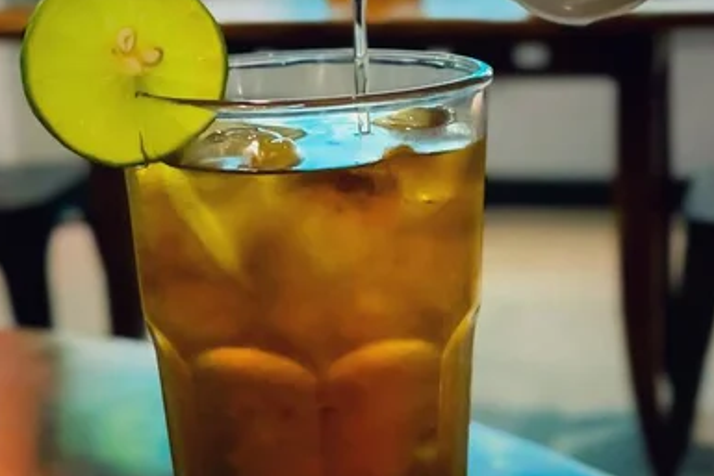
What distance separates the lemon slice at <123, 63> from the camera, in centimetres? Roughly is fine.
Maybe 46 centimetres.
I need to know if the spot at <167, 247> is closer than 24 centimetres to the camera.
Nope
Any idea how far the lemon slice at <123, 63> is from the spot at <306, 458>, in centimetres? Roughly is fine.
It comes to 10 centimetres.
